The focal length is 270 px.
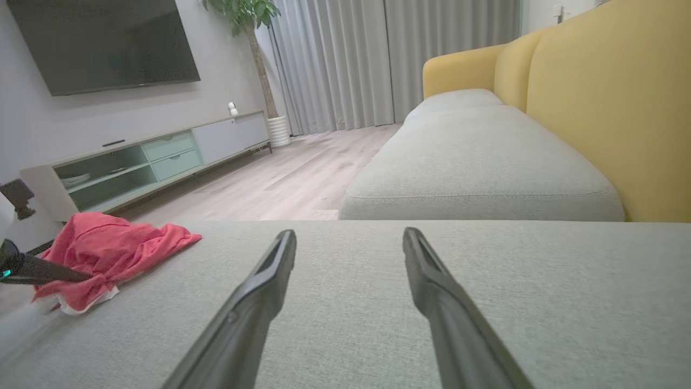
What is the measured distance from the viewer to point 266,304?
78 millimetres

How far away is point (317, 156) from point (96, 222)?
235.1cm

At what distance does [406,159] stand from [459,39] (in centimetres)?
321.6

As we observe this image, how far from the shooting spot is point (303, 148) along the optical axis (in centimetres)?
320.9

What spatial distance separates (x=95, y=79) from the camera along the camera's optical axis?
1.817 meters

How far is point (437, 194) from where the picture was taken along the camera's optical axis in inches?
21.76

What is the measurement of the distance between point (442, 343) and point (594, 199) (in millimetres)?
575

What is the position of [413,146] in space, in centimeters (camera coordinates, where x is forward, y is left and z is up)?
(80.4, -20.5, 21.1)

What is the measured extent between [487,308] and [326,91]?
4.059 meters

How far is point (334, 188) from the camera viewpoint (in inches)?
66.94

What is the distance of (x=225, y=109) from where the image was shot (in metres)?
3.041

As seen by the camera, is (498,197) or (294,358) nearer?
(294,358)

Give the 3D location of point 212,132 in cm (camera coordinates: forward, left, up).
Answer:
(242.4, 121.6, 76.9)

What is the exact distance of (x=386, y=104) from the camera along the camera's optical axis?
11.827ft

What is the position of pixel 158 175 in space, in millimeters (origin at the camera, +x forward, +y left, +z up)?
(1994, 1417, 308)

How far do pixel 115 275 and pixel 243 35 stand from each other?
12.549 ft

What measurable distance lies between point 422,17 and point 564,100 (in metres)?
2.995

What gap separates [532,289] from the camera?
224 mm

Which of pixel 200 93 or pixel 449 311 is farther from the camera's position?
pixel 200 93

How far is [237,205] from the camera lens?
1758 millimetres

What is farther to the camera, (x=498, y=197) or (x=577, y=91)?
(x=577, y=91)

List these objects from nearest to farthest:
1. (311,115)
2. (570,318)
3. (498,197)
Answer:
(570,318)
(498,197)
(311,115)

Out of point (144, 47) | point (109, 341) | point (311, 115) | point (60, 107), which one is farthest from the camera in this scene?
point (311, 115)
